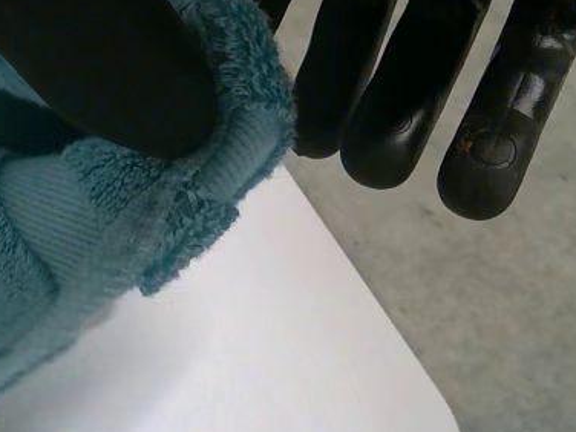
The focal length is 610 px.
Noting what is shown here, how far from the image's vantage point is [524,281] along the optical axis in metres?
0.663

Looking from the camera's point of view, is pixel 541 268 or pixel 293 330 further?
pixel 541 268

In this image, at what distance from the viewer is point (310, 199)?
71.1 centimetres

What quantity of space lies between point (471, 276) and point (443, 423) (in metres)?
0.166

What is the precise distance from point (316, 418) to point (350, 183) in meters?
0.313

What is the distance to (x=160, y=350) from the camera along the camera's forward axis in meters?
0.352

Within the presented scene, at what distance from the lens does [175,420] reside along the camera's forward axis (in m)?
0.330

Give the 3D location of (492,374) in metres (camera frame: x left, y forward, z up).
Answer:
(-0.236, 0.698, -0.183)

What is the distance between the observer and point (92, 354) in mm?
309

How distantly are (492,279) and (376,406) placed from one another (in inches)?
8.64

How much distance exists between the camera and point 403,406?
59.9 centimetres

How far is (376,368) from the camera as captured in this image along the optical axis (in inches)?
23.51

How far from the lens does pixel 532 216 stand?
0.645 metres

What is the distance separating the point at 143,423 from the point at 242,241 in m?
0.224

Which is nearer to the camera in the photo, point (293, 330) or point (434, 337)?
point (293, 330)

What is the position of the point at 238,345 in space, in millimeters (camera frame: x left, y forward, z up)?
(34, 421, -90)

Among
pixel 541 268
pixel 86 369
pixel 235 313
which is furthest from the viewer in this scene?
pixel 541 268

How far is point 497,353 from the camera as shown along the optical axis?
2.264 feet

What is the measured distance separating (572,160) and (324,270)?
28.2 cm

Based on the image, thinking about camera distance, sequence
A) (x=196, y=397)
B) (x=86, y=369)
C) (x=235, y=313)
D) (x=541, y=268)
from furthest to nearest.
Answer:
(x=541, y=268) > (x=235, y=313) > (x=196, y=397) > (x=86, y=369)

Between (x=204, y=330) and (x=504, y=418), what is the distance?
0.465 metres

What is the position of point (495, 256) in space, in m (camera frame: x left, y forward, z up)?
(-0.229, 0.666, -0.045)

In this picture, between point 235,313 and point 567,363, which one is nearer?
point 235,313
